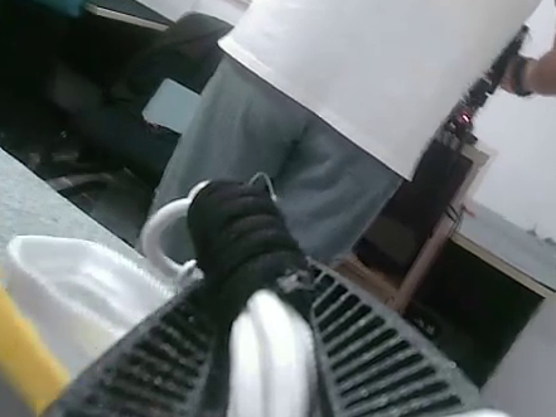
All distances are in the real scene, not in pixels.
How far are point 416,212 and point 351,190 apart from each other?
49.7cm

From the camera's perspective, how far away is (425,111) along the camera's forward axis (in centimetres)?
76.5

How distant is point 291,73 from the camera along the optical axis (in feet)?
2.438

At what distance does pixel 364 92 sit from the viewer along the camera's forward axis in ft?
2.453

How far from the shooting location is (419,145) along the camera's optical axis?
31.15 inches

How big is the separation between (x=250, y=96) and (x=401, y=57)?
20.9cm

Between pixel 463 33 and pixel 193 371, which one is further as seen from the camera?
pixel 463 33

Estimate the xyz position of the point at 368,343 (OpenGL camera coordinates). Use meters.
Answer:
(0.016, -0.023, -0.099)

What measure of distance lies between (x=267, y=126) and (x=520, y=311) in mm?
910

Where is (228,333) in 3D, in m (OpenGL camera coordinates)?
(-0.009, -0.023, -0.111)

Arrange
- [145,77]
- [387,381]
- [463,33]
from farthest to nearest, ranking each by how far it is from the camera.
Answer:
[145,77] → [463,33] → [387,381]

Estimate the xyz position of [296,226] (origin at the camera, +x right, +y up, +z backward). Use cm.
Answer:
(2.8, -2.6, -84.4)

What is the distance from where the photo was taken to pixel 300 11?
0.729 metres

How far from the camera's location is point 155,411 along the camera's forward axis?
0.090 meters

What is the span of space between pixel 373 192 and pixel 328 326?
72.8 cm

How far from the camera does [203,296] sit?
0.385 feet

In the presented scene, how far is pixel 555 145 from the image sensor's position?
1.697 metres

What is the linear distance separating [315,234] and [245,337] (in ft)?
2.439

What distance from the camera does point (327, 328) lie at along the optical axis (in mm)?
104

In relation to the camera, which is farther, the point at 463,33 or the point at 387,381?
the point at 463,33

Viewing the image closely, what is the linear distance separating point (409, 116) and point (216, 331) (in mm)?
694

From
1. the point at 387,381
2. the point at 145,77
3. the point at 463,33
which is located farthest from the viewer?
the point at 145,77

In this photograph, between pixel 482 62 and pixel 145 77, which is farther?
pixel 145 77
